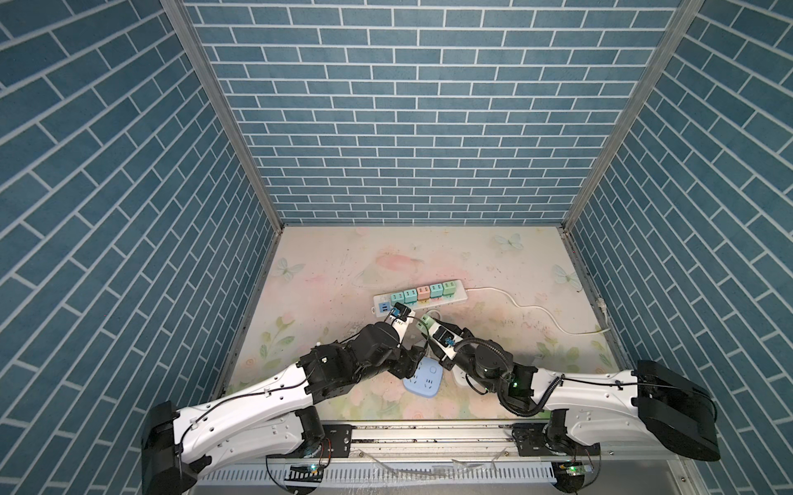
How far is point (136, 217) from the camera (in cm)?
62.0
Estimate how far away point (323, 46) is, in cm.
78.5
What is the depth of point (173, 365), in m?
0.715
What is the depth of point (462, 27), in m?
0.748
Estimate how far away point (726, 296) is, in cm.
64.4
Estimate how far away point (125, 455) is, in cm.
59.5
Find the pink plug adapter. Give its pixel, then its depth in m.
(423, 293), 0.950 m
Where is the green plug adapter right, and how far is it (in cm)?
(449, 288), 96.6 cm
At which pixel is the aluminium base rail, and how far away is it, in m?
(396, 455), 0.744 m
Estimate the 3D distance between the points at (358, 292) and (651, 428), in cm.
80.9
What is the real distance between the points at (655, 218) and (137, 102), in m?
1.256
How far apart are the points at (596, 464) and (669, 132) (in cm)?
84.5
